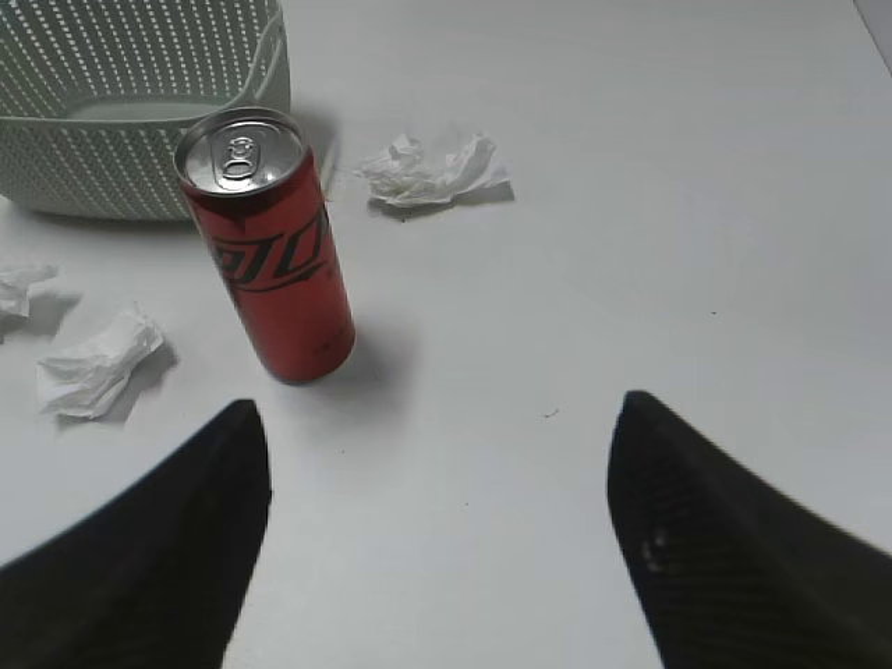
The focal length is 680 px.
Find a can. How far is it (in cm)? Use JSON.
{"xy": [248, 181], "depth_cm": 27.8}
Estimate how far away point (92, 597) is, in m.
0.066
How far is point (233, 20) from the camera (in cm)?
50.2
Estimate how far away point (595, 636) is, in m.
0.302
